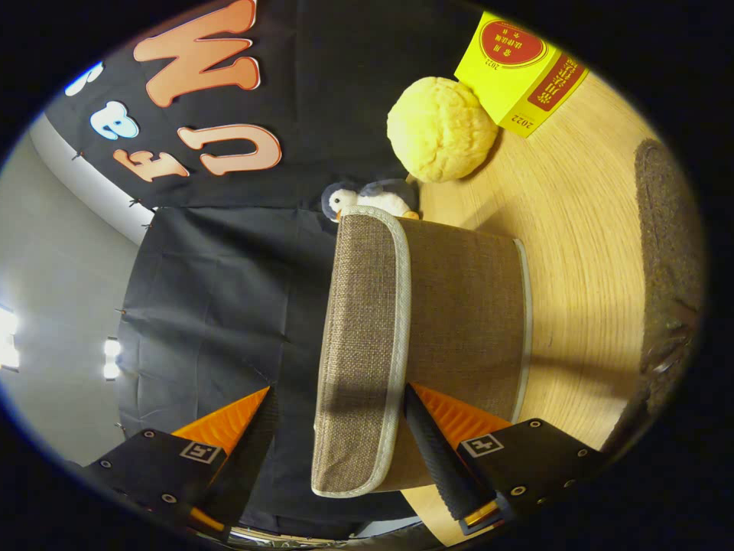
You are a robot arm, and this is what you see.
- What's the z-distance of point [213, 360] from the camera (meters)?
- 0.763m
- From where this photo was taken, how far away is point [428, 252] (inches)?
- 7.3in
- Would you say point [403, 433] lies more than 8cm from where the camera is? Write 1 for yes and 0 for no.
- 1
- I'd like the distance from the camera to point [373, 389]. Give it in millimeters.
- 136mm
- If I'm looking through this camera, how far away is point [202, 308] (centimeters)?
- 85.0cm
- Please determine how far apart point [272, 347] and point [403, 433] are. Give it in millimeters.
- 811mm
